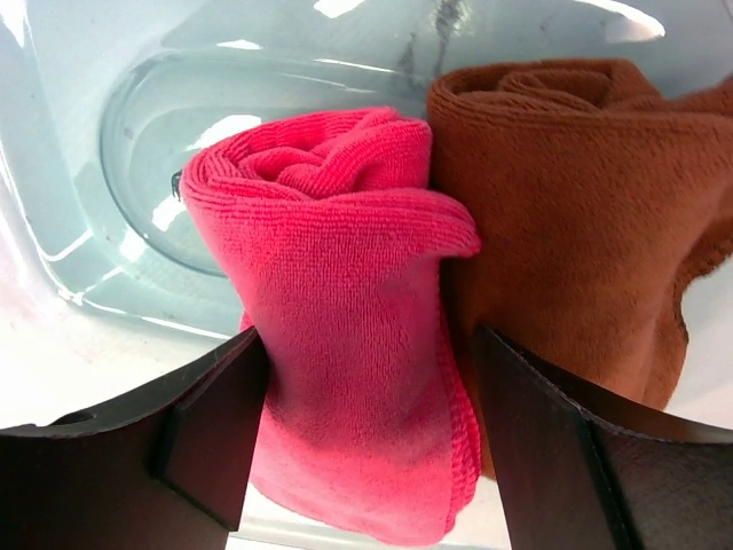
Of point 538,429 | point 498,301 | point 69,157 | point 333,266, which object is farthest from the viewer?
point 69,157

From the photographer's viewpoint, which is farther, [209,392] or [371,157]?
[371,157]

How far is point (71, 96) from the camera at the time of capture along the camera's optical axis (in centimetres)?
18.9

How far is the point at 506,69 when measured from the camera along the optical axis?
143 mm

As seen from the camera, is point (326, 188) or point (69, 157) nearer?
point (326, 188)

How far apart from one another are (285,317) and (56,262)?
0.567 ft

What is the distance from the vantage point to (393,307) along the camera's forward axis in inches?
4.86

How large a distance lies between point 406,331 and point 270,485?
83 millimetres

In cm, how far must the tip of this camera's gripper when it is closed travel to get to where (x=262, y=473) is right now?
6.4

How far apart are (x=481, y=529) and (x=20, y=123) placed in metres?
0.328

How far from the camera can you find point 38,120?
19.5cm

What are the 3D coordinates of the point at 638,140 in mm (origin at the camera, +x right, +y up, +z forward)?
(66, 36, 112)

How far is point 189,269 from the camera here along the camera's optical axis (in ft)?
0.723

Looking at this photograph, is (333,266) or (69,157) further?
(69,157)

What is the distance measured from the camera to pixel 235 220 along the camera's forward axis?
0.115 m

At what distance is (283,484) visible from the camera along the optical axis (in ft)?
0.517

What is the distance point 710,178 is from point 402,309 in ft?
0.284

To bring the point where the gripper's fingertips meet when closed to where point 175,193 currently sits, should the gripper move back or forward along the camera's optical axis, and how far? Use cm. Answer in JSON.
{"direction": "forward", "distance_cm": 5.4}

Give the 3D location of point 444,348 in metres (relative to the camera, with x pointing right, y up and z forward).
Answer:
(0.021, -0.020, 0.139)

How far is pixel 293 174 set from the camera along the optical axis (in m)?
0.120

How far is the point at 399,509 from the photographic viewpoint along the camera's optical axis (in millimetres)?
147

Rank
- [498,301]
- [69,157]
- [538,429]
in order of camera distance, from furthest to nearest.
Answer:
[69,157] → [498,301] → [538,429]

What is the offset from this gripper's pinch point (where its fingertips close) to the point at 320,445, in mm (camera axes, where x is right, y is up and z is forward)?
(-16, -33, -9)

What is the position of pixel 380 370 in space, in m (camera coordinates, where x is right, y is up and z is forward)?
(0.001, -0.026, 0.131)

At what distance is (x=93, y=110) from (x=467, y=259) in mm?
172

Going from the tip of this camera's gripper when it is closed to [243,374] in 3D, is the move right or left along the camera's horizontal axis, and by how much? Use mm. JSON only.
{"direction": "left", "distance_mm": 33}

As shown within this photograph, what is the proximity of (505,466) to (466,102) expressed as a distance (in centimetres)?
9.7
